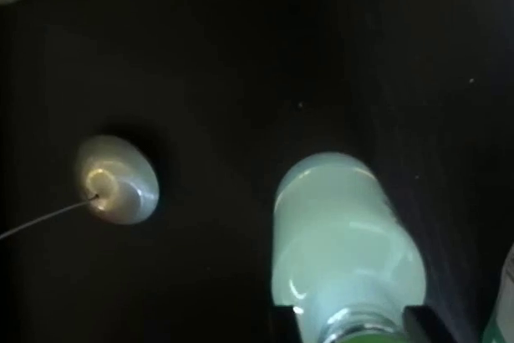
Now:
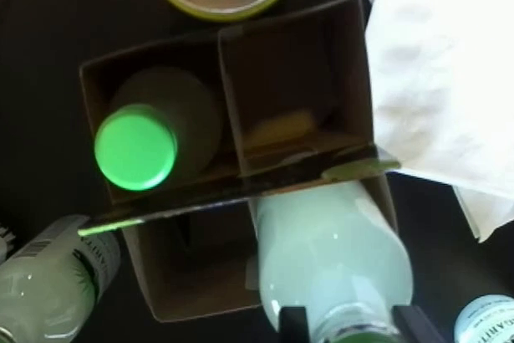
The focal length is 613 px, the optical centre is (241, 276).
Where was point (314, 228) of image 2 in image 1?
moved
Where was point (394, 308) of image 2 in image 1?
moved
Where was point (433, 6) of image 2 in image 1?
out of view
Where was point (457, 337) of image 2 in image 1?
out of view
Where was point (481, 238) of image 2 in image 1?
out of view
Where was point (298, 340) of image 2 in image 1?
on the gripper
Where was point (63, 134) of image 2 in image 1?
out of view
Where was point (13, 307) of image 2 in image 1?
out of view
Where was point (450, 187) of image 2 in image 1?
out of view
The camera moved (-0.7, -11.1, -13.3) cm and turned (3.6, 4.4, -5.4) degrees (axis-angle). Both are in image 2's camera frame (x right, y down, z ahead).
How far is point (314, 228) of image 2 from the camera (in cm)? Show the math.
Match in image 1: it moved, so can't triangulate
Estimated depth ≈ 18.3 cm
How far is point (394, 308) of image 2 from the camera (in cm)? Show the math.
Match in image 1: it moved, so can't triangulate
Estimated depth ≈ 16.7 cm
